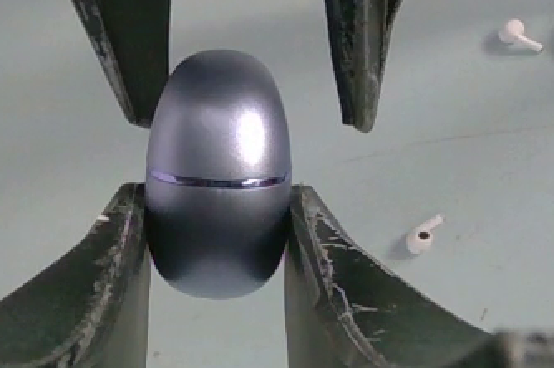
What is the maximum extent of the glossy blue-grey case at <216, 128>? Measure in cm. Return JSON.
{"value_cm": 4.7}
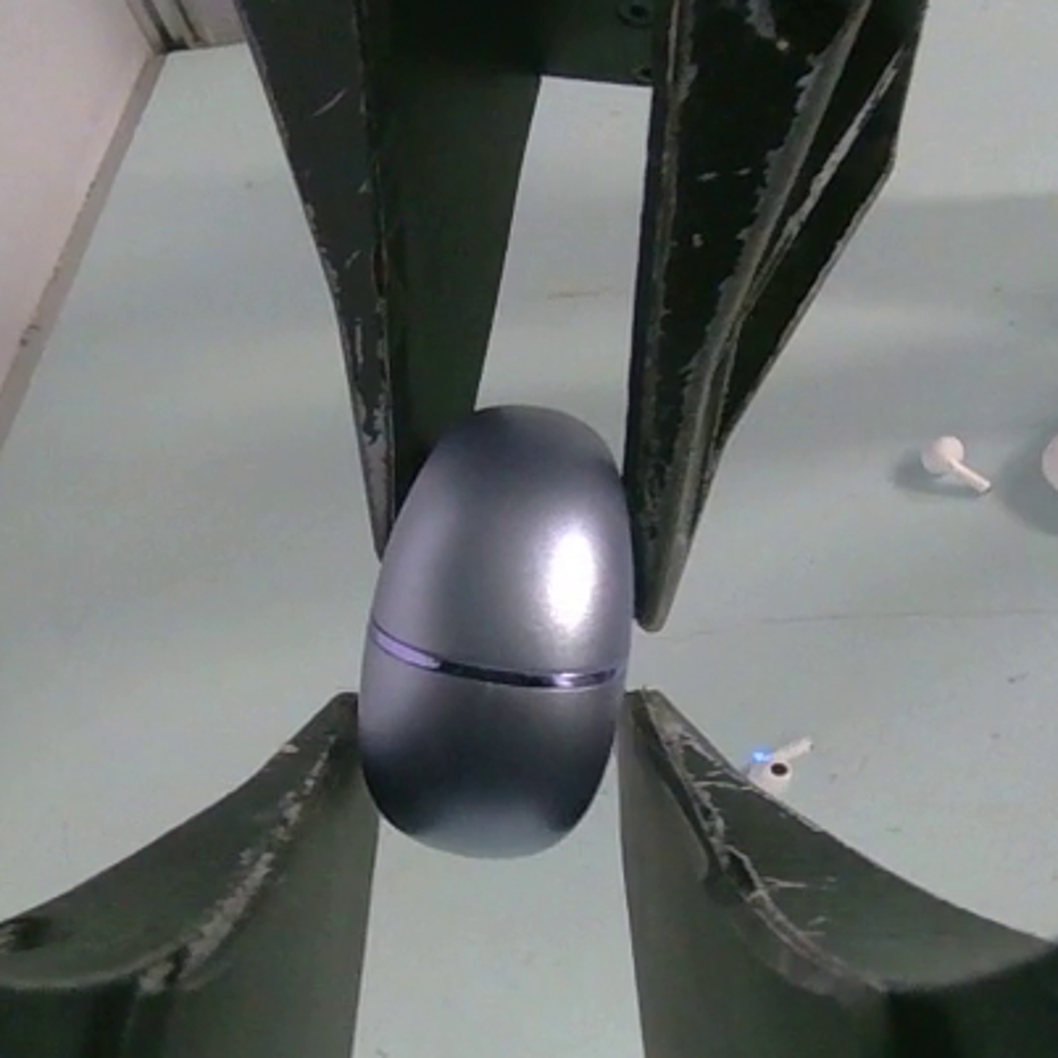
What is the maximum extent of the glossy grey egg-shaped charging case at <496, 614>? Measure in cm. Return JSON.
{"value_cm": 5.2}
